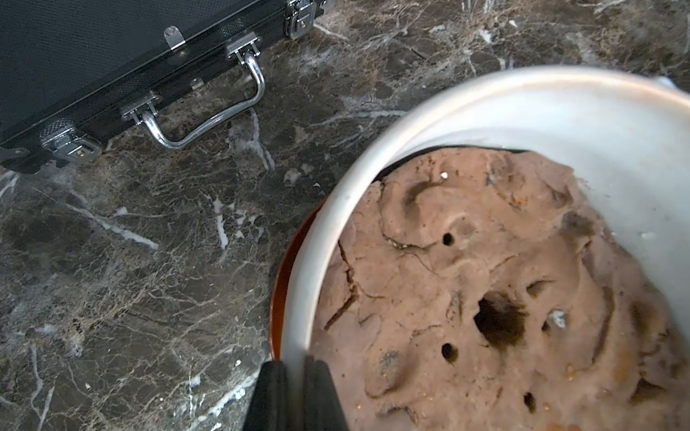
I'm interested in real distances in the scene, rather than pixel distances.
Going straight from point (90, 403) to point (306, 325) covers 24.3 centimeters.
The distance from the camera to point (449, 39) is 31.0 centimeters.
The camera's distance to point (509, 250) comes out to 16.0 centimeters.
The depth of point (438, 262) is 14.9 centimeters.
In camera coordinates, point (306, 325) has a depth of 9.7 centimeters.
